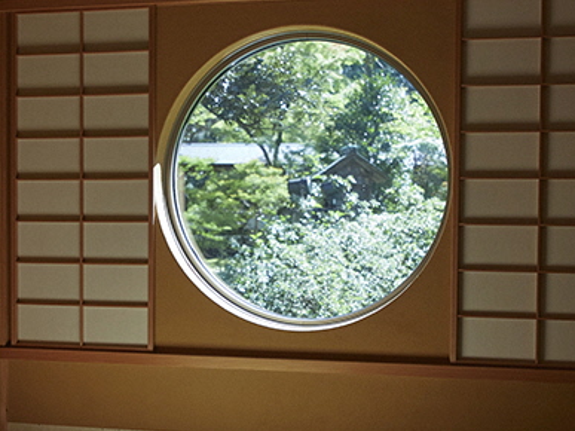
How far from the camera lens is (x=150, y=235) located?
3.89m

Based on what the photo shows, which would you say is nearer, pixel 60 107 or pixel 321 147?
pixel 60 107

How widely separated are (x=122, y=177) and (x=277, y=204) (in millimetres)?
2436

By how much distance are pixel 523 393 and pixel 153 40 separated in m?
2.06

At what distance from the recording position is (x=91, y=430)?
13.0 ft

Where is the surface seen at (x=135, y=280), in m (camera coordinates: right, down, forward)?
(-0.64, 0.27, 3.91)

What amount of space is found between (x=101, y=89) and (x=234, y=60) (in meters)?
0.57

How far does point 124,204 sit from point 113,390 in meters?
0.80

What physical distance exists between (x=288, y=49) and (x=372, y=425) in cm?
309

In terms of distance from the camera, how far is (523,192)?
11.8ft

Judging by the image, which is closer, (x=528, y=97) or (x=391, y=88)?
(x=528, y=97)

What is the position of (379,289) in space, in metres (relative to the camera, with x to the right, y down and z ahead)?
(0.61, 0.49, 6.18)

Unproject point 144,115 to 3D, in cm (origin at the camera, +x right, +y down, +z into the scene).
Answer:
(-60, -42, 391)

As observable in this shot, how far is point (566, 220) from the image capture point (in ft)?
11.7

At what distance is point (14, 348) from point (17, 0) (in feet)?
4.88

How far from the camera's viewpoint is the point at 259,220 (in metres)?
6.33

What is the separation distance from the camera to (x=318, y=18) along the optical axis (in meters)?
3.76

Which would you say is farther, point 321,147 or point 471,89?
point 321,147

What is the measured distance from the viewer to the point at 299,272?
6.24 meters

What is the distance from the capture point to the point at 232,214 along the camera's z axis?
6375mm

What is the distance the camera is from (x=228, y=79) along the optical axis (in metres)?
6.23
